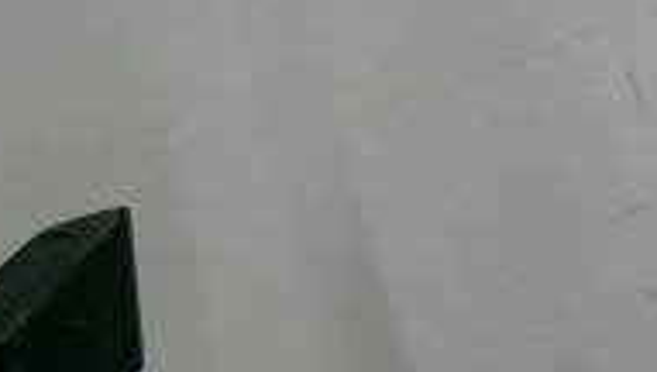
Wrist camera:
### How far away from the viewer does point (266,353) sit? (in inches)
Close to 8.9 inches.

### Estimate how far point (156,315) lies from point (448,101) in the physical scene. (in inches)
~4.5 inches

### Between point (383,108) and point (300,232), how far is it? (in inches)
That's roughly 1.9 inches.

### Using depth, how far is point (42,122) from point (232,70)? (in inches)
roughly 2.5 inches

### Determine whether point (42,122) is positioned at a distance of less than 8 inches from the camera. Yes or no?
no

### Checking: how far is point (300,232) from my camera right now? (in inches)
It's roughly 9.3 inches from the lens.

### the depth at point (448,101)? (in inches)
Maybe 9.7 inches.

